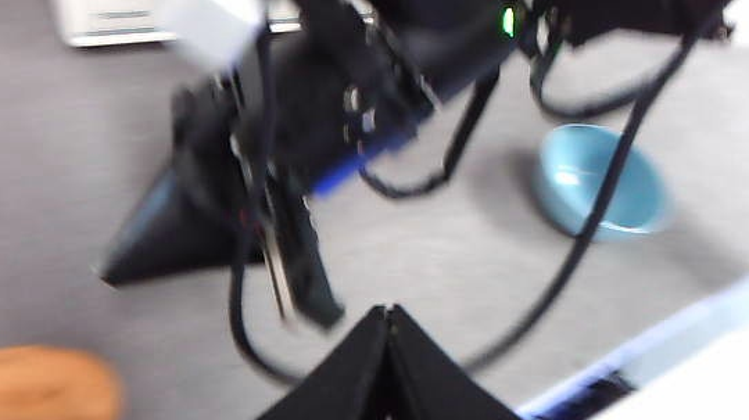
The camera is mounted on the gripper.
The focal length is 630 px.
Operator: vertical gripper-frame offset to the potato at (24, 398) in millimetres?
Robot: down: 156
Operator: How far is the potato at (24, 398) laterally from where the fingertips are in millimetres?
Robot: left: 202
Operator: What's the approach distance from the fingertips to the potato at (24, 398) in millimetres? Number only.
Robot: 185
